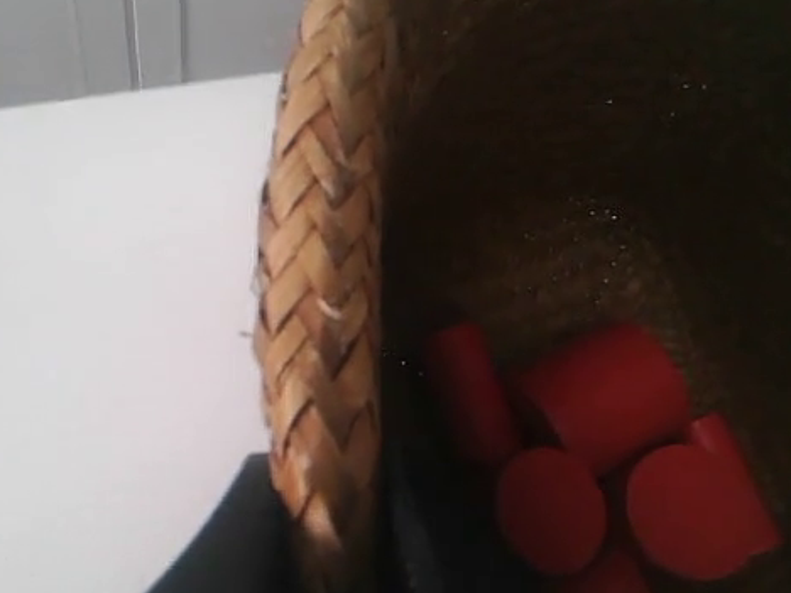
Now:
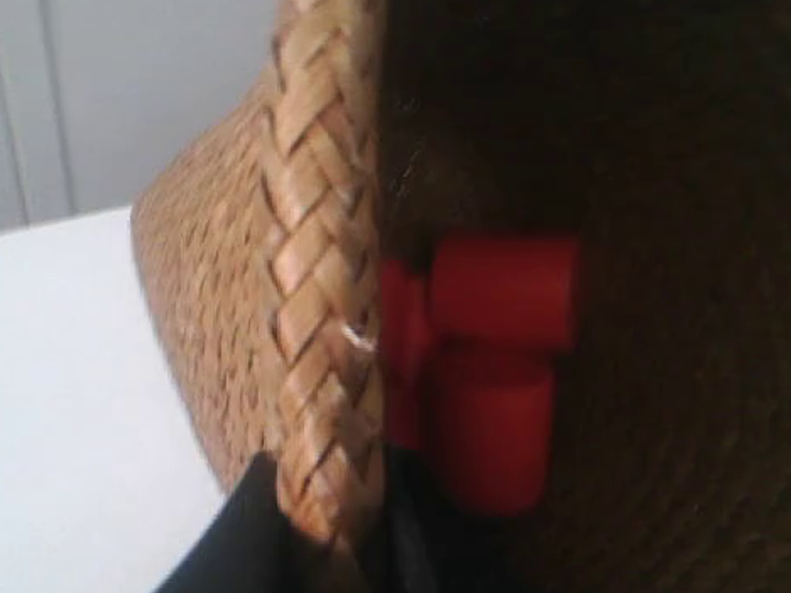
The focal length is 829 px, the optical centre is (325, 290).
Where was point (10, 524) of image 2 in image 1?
[86, 494]
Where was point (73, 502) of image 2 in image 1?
[166, 473]
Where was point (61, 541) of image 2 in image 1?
[148, 523]
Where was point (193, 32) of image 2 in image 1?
out of view
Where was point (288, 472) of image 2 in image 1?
moved
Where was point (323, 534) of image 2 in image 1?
moved
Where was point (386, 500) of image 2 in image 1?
on the gripper
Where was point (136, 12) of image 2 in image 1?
out of view
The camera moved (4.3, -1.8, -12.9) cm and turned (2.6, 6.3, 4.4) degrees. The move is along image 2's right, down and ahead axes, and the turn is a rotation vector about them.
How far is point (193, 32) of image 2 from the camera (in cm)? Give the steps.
In image 1: out of view, so can't triangulate
Depth by eye ≈ 71.2 cm
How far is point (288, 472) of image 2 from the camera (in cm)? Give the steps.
In image 1: it moved, so can't triangulate
Depth by eye ≈ 9.6 cm
